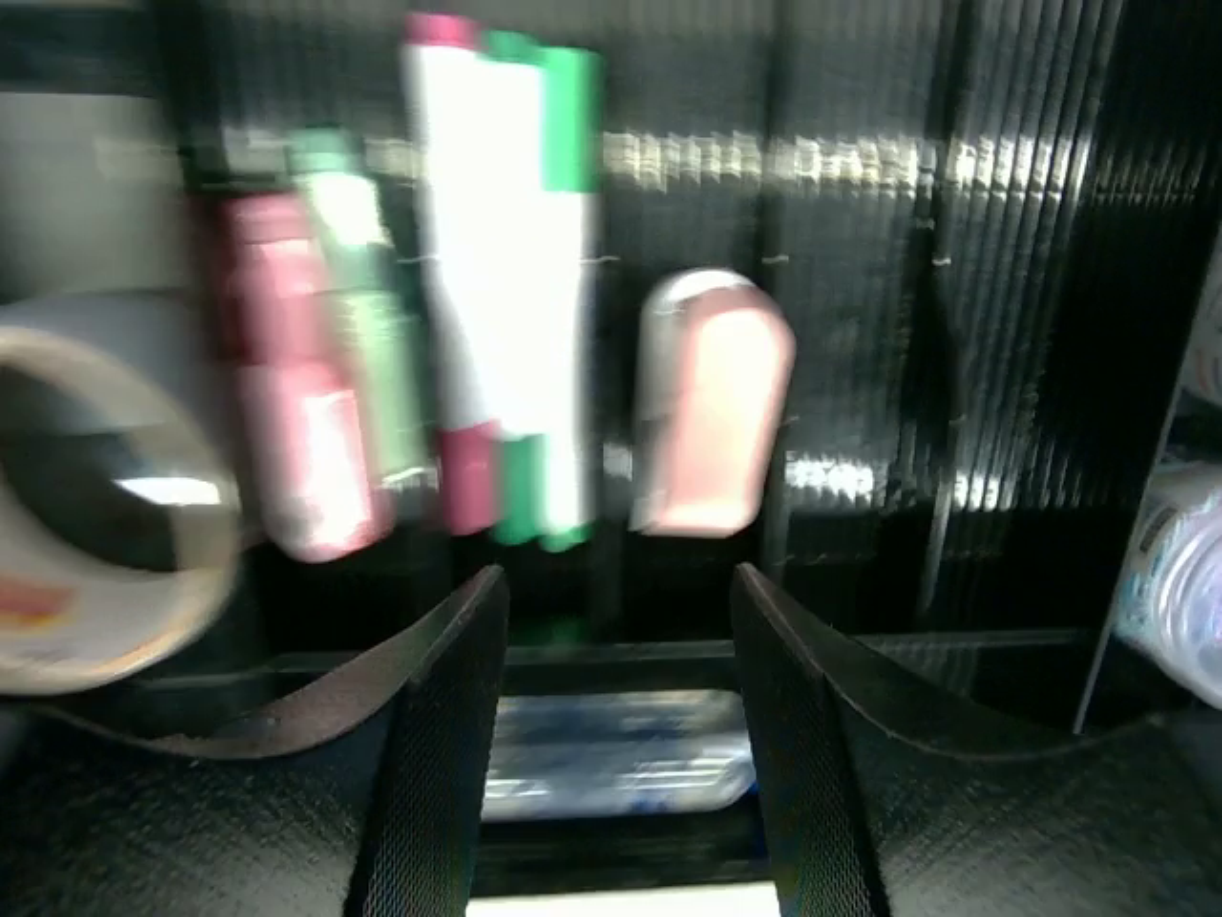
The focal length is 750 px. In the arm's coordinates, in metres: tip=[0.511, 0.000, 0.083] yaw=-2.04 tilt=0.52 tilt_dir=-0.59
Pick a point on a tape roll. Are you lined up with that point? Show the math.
Tape roll: pixel (86, 507)
Spot straight below the gripper: (606, 458)
Error right in the picture ≈ -0.144 m
Error up in the picture ≈ -0.012 m
Picture right, in the arm's axes = (cos(yaw), sin(yaw)) = (cos(-2.04), sin(-2.04)) = (-0.452, -0.892)
Picture up, in the arm's axes = (-sin(yaw), cos(yaw)) = (0.892, -0.452)
Move = error right * picture right + error up * picture up = -0.144 * (-0.452, -0.892) + (-0.012) * (0.892, -0.452) = (0.054, 0.134) m
New position = tip + move = (0.511, 0.000) + (0.054, 0.134) = (0.565, 0.134) m
Distance to move = sqrt(0.054^2 + 0.134^2) = 0.144 m
Lined up (within 0.02 m)? 0.144 >= 0.02, so no
